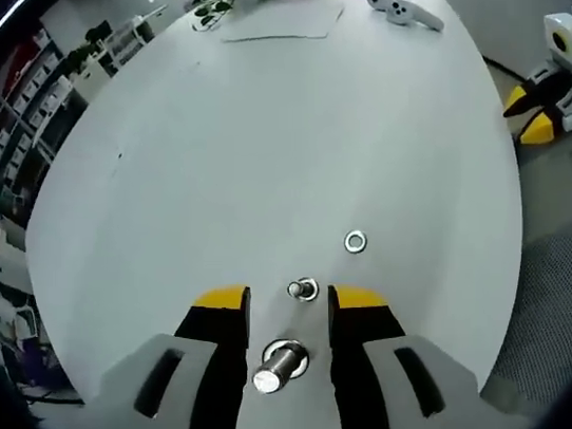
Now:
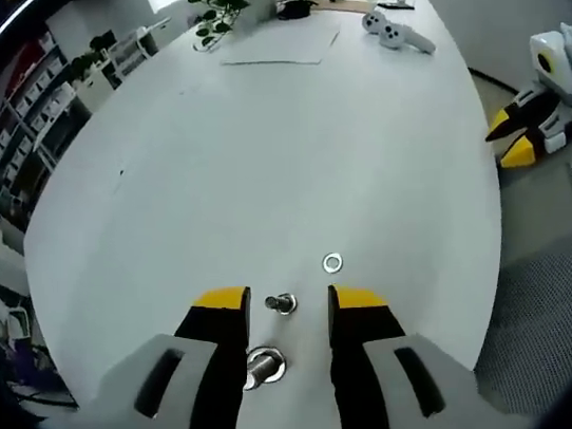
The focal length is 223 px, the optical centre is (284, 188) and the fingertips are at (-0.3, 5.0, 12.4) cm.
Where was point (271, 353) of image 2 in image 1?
[292, 346]
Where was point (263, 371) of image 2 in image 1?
[285, 366]
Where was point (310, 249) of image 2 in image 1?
[320, 233]
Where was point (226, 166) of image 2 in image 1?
[230, 144]
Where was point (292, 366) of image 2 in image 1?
[315, 358]
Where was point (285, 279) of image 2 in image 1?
[296, 266]
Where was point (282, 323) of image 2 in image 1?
[301, 312]
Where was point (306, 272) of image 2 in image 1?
[321, 255]
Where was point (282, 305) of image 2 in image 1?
[303, 291]
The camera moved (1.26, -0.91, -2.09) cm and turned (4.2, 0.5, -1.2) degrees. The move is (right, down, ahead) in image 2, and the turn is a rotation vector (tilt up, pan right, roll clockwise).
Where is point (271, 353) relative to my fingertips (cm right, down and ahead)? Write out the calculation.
In image 1: (292, 346)
Lens distortion: too large to triangulate
Estimated depth ≈ 15.2 cm
Right of the camera ≈ -1.1 cm
Down from the camera ≈ 14.1 cm
Offset = (right, down, depth) - fingertips = (-1.1, 14.1, 15.2) - (-0.3, 5.0, 12.4) = (-0.8, 9.1, 2.8) cm
Is that point where the fingertips would close? no
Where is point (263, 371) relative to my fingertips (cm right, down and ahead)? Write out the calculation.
In image 1: (285, 366)
Lens distortion: too large to triangulate
Estimated depth ≈ 13.3 cm
Right of the camera ≈ -1.7 cm
Down from the camera ≈ 14.6 cm
Offset = (right, down, depth) - fingertips = (-1.7, 14.6, 13.3) - (-0.3, 5.0, 12.4) = (-1.4, 9.6, 0.9) cm
Is that point where the fingertips would close? no
